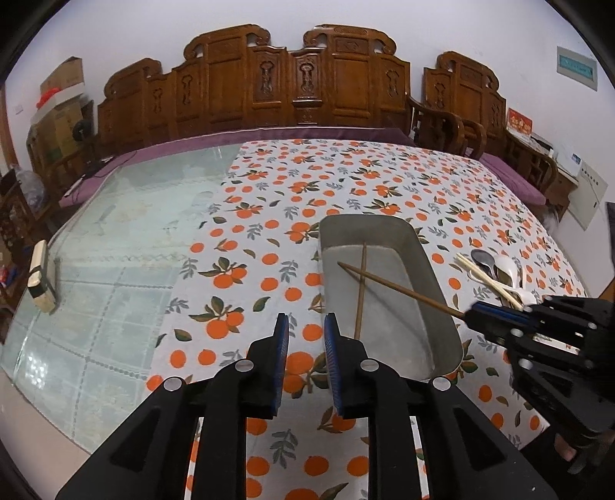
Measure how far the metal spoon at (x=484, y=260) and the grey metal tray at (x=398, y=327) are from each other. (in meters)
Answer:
0.209 m.
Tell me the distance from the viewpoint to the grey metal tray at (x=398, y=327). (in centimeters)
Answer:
24.3 cm.
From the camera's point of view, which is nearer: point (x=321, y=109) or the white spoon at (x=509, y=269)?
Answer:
The white spoon at (x=509, y=269).
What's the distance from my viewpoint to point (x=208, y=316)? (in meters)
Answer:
0.252 m.
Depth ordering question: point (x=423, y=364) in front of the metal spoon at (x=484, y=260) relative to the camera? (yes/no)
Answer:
Yes.
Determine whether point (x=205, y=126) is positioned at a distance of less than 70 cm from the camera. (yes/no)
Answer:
No.
